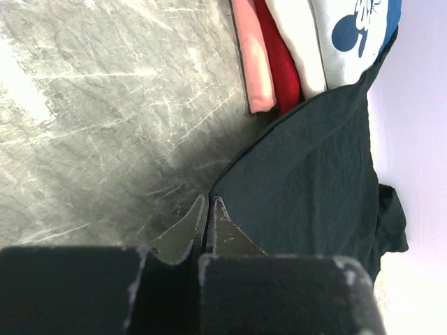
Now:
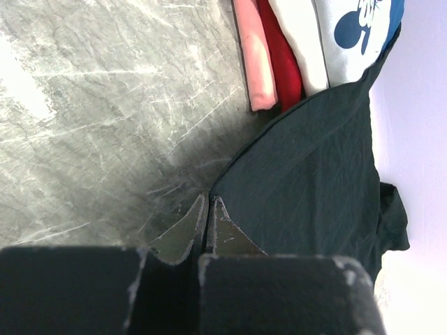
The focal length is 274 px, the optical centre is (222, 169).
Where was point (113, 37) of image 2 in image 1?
[113, 40]
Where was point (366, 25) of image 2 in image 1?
[363, 28]
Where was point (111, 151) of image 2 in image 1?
[111, 153]
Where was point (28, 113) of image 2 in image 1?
[29, 115]
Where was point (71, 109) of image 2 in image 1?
[72, 111]
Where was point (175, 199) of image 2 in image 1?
[175, 201]
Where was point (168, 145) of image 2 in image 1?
[168, 147]
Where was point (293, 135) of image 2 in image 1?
[292, 137]
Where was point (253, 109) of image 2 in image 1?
[252, 111]
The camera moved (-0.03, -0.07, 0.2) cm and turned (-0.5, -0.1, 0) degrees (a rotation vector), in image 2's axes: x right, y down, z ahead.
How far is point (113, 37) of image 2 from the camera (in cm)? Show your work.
In image 1: (113, 40)
Lens distortion: small
With the camera's turn undone = (113, 40) rotated by (0.5, 0.1, 0) degrees = (113, 37)
Parallax in x = 113 - 113 = 0 px, too small to triangulate
Depth by eye ≈ 19.6 cm
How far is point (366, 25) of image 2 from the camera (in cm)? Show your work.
In image 1: (363, 28)
Lens distortion: small
With the camera's turn undone = (363, 28) rotated by (0.5, 0.1, 0) degrees = (364, 25)
Parallax in x = 364 - 366 = -2 px, too small to triangulate
Depth by eye ≈ 23.7 cm
